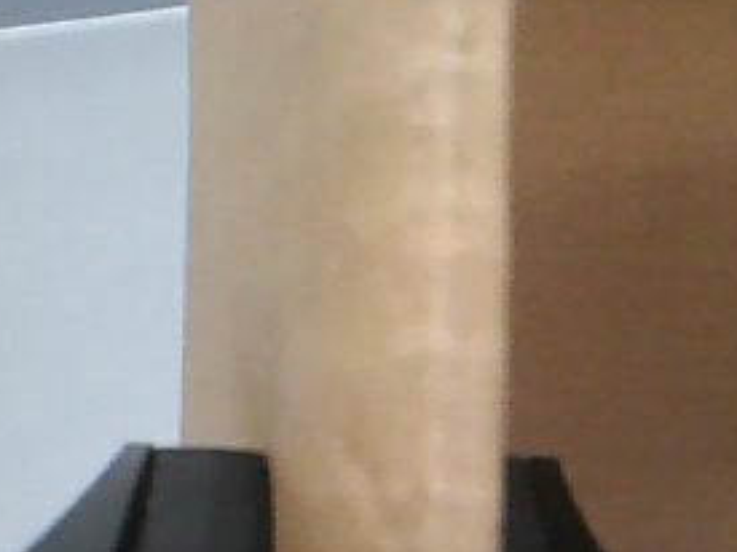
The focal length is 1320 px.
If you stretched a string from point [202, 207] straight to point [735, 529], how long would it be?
Roughly 20.6 centimeters.

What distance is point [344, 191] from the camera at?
Roughly 8.6 centimeters.

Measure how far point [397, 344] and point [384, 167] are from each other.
Roughly 1.1 centimeters.

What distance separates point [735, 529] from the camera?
Roughly 34.0 centimeters.

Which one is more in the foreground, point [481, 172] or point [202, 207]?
Point [481, 172].

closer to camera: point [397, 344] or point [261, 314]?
Point [397, 344].

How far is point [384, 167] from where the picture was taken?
Roughly 8.2 centimeters.

